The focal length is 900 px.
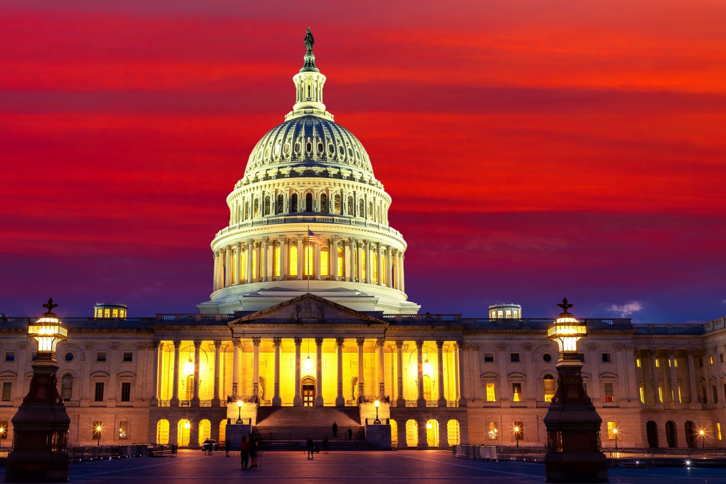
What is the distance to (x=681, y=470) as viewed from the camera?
50028 mm

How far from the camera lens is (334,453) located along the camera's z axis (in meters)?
72.4

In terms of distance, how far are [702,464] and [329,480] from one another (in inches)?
1052

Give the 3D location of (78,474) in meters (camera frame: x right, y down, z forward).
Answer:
(-12.90, 10.55, 40.35)

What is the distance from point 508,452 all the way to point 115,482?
132ft

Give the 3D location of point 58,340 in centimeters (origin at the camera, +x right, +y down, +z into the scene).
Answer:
(-1395, 451, 4063)

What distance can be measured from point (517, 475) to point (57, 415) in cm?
2054

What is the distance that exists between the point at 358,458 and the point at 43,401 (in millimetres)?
31018

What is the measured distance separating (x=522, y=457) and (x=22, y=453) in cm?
3646

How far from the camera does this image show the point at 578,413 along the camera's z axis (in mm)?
35847

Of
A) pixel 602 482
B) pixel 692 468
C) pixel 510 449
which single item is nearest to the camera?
pixel 602 482

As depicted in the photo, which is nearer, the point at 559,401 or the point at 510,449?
the point at 559,401

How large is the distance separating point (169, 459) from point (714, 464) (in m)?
35.0

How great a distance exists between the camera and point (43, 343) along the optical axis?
3859 cm

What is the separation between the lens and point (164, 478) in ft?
125

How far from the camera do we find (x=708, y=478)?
40.4 meters

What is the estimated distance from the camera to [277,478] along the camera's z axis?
126 ft

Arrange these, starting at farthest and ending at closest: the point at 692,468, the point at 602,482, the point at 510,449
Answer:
1. the point at 510,449
2. the point at 692,468
3. the point at 602,482

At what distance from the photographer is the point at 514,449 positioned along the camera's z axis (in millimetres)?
74387

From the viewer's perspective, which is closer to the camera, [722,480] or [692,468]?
[722,480]

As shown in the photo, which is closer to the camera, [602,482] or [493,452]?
[602,482]

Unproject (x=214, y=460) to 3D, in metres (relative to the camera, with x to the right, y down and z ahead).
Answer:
(-10.08, 14.77, 60.89)

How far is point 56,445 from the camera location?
116 feet
